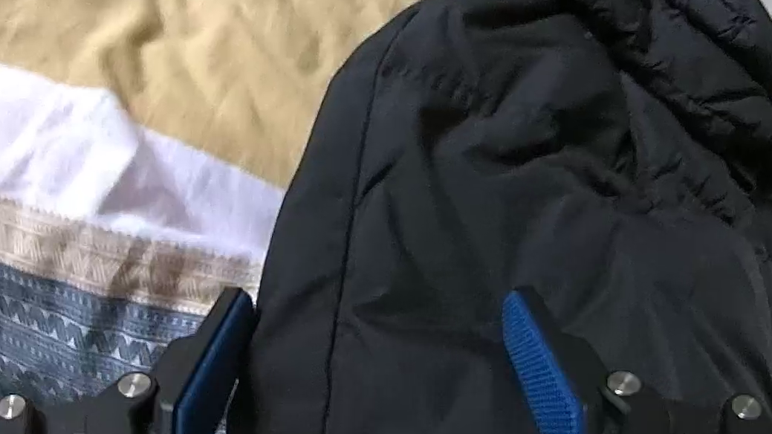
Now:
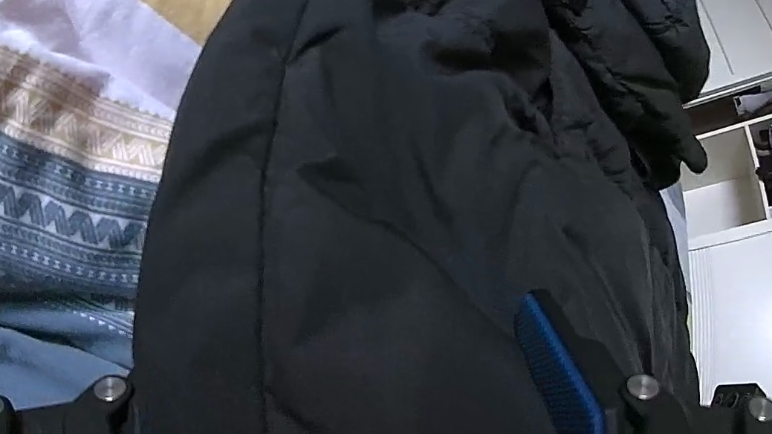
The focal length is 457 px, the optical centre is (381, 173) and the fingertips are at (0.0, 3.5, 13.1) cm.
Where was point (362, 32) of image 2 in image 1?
[418, 159]
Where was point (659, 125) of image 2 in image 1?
[751, 136]
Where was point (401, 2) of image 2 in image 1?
[461, 109]
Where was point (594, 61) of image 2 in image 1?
[672, 93]
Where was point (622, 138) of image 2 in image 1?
[720, 161]
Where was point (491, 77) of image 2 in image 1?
[558, 158]
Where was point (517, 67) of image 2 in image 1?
[588, 136]
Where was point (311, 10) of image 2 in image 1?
[368, 152]
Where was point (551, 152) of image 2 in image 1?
[636, 209]
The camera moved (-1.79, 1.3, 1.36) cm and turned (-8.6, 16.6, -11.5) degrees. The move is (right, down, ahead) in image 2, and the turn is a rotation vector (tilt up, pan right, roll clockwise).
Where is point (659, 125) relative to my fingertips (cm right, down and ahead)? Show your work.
Same point in image 1: (751, 136)
Lens distortion: too large to triangulate
Depth by eye ~ 28.3 cm
Right of the camera ~ 20.0 cm
Down from the camera ~ -3.5 cm
From the fingertips = (right, down, depth) - fingertips = (20.0, -3.5, 28.3) - (0.0, 3.5, 13.1) = (20.0, -7.0, 15.2) cm
Between the fingers? no
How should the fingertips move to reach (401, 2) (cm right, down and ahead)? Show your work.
Same point in image 1: (461, 109)
Lens distortion: small
Corrected for the turn = (461, 109) rotated by (8.6, -16.6, 11.5) degrees = (347, 43)
Parallax in x = 347 - 401 = -54 px
Pixels from centre = 347 - 381 = -34 px
Depth = (focal length * move right - pixels from centre * move ahead) / parallax = (457 * (-1.79) - (-34) * 1.36) / (-54) = (-818.03 - (-46.24)) / (-54) = -771.79 / (-54) = 14.3 cm
Right of the camera ~ 0.7 cm
Down from the camera ~ -5.6 cm
From the fingertips = (right, down, depth) - fingertips = (0.7, -5.6, 14.3) - (0.0, 3.5, 13.1) = (0.7, -9.1, 1.2) cm
Between the fingers? no
